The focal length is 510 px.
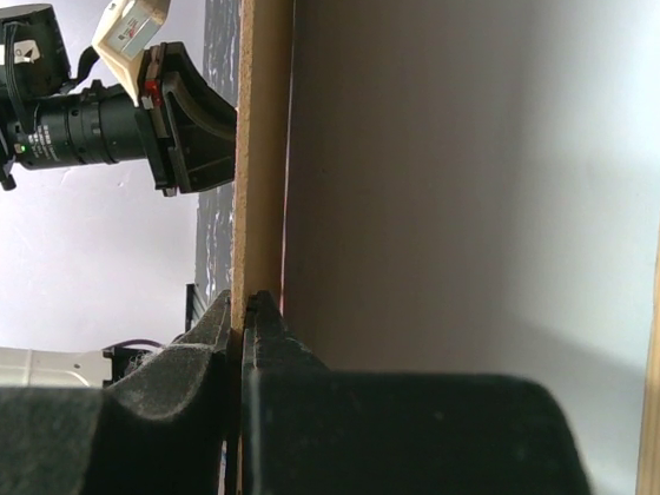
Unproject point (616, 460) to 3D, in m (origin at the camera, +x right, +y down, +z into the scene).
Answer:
(0.080, 0.060, 0.155)

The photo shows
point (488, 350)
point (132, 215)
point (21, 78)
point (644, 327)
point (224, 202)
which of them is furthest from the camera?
point (132, 215)

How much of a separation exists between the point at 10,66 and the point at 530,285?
13.93 inches

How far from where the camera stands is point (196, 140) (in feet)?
1.25

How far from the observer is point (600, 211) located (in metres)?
0.16

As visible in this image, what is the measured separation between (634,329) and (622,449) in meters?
0.03

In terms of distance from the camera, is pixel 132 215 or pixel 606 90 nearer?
pixel 606 90

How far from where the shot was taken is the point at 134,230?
813mm

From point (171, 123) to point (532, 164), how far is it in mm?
262

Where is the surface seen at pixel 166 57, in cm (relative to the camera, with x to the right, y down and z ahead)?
(-12.3, -14.3, 36.9)

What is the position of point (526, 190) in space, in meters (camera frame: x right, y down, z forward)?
(0.067, -0.020, 0.186)

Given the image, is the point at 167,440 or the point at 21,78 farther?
the point at 21,78

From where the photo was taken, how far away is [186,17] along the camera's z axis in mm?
776

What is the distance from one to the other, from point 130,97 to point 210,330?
12.39 inches

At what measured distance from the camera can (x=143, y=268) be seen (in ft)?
2.73

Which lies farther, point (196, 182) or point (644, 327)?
point (196, 182)

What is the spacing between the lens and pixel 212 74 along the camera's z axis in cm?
70.9

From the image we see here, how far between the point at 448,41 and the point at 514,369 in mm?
136

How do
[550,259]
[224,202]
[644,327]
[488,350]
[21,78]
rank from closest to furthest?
[644,327] < [550,259] < [488,350] < [21,78] < [224,202]

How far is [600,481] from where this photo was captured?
0.16 metres

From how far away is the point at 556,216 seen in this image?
0.17 m

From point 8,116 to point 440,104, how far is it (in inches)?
12.50

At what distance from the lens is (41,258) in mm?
764
